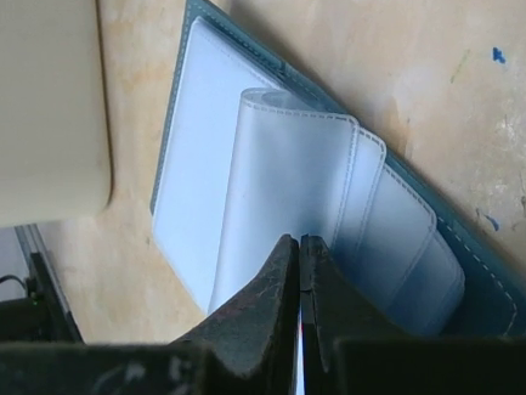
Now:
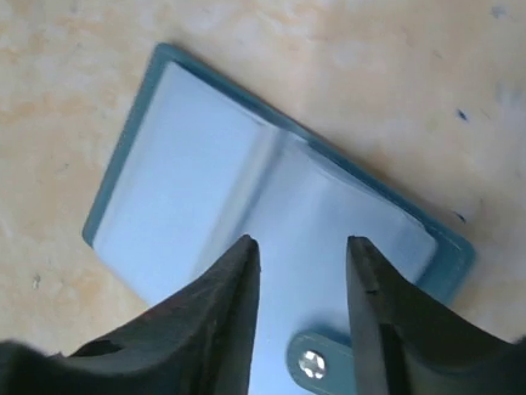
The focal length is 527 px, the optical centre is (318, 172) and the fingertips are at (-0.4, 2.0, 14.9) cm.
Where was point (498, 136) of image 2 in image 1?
out of view
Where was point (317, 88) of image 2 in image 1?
[332, 32]
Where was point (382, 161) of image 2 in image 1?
[400, 133]
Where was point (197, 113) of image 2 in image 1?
[217, 78]
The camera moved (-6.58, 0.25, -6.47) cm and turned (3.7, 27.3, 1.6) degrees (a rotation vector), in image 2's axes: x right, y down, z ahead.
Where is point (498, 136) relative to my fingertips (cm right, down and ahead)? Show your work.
Match in image 1: out of view, so can't triangulate
Depth ≈ 17.3 cm
Right of the camera = (x - centre x) × depth / focal length = (498 - 318) × 17.3 / 527 = 5.9 cm
Down from the camera = (y - centre y) × depth / focal length = (136 - 172) × 17.3 / 527 = -1.2 cm
Offset = (right, down, depth) - fingertips = (5.9, -1.2, 17.3) - (-0.4, 2.0, 14.9) = (6.3, -3.2, 2.4) cm
If I closed now, would that point be between the fingertips? no
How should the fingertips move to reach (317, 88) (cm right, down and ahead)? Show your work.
Match in image 1: (332, 32)
Lens distortion: small
Without the rotation = (332, 32) rotated by (-3.7, -27.3, -1.6) degrees = (61, 59)
Parallax in x = 61 - 317 = -256 px
Pixels from centre = 61 - 318 = -257 px
Depth = (focal length × move right - pixels from centre × move ahead) / parallax = (527 × (-6.58) - (-257) × (-6.47)) / (-256) = (-3467.66 - 1662.79) / (-256) = -5130.45 / (-256) = 20.0 cm
Right of the camera = (x - centre x) × depth / focal length = (317 - 318) × 20.0 / 527 = 0.0 cm
Down from the camera = (y - centre y) × depth / focal length = (88 - 172) × 20.0 / 527 = -3.2 cm
Offset = (right, down, depth) - fingertips = (0.0, -3.2, 20.0) - (-0.4, 2.0, 14.9) = (0.4, -5.2, 5.1) cm
If I closed now, would that point be between the fingertips? no
